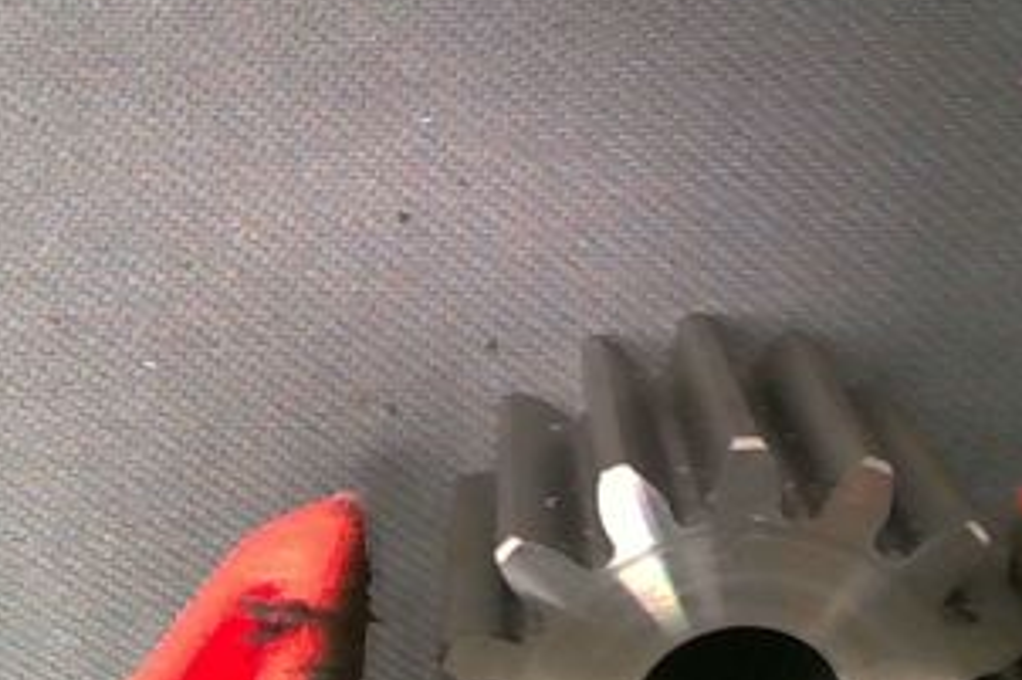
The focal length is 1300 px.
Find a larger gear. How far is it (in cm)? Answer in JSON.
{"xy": [725, 603], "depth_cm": 8.1}
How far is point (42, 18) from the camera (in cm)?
9.9
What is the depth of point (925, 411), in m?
0.11
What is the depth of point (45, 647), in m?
0.11
